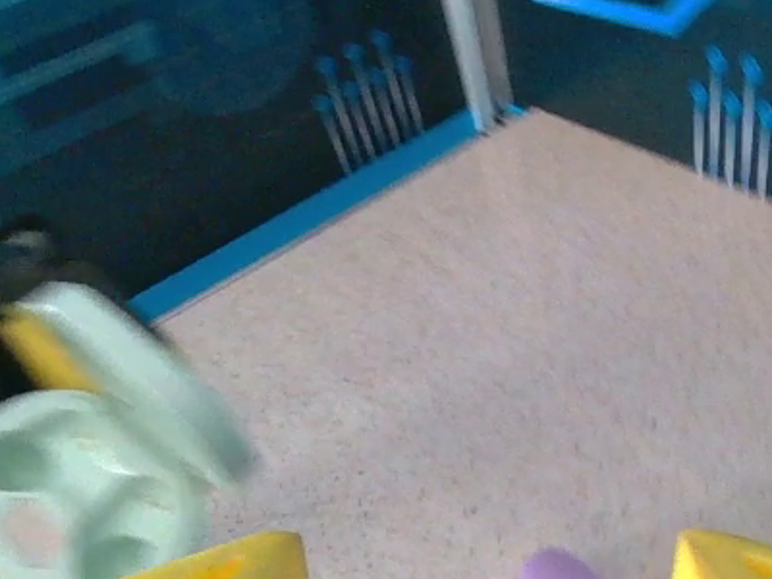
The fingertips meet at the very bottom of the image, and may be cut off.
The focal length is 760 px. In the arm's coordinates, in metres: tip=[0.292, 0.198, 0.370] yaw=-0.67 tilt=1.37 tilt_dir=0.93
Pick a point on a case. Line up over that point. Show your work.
Case: at (60, 495)
Spot straight below the gripper: below the image
Gap right in the image ≈ -0.100 m
Gap up in the image ≈ 0.049 m
Image right, in the arm's axes = (cos(yaw), sin(yaw)) = (cos(-0.67), sin(-0.67)) = (0.784, -0.621)
Image up, in the arm's axes = (-sin(yaw), cos(yaw)) = (0.621, 0.784)
Move = gap right * image right + gap up * image up = -0.100 * (0.784, -0.621) + 0.049 * (0.621, 0.784) = (-0.048, 0.101) m
New position = tip + move = (0.292, 0.198) + (-0.048, 0.101) = (0.244, 0.299) m
Length of the move = sqrt((-0.048)^2 + 0.101^2) = 0.112 m
Lined up before the move (within 0.02 m)? 0.112 >= 0.02, so no
